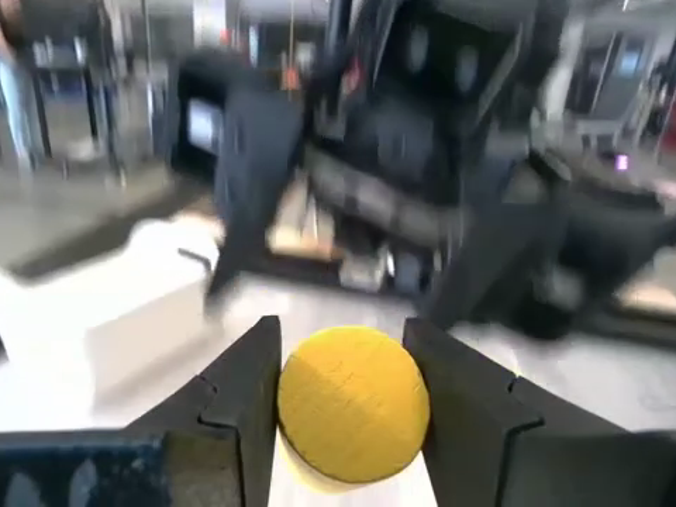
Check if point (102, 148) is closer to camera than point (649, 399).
nope
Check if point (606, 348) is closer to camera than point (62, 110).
yep
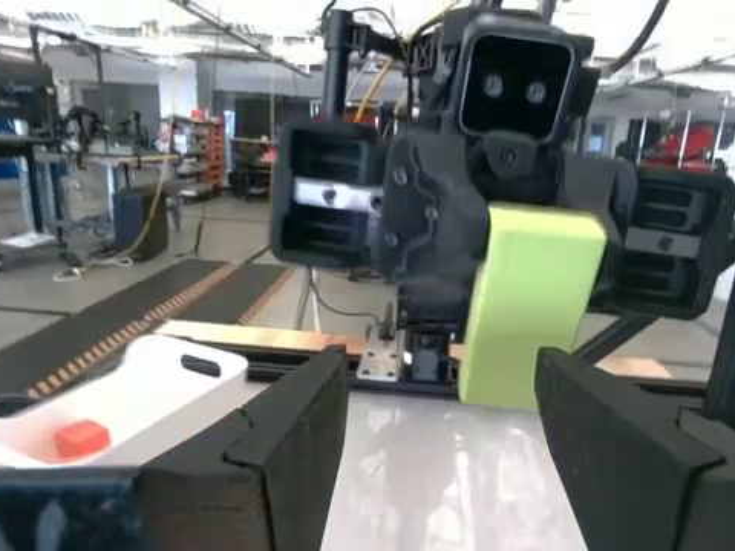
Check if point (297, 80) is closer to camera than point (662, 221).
nope
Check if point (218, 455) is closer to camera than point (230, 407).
yep
